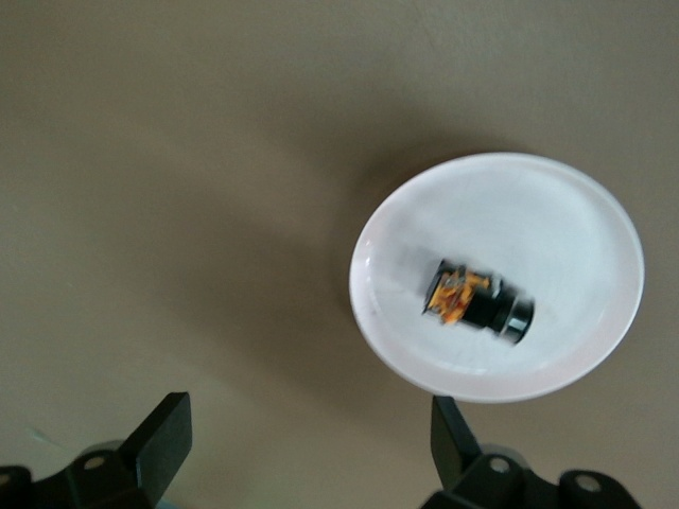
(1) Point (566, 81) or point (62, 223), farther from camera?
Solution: Point (62, 223)
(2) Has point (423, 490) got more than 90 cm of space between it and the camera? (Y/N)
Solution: N
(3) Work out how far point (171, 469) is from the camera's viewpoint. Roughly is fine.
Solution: 13 cm
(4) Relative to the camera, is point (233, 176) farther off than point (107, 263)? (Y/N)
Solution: N
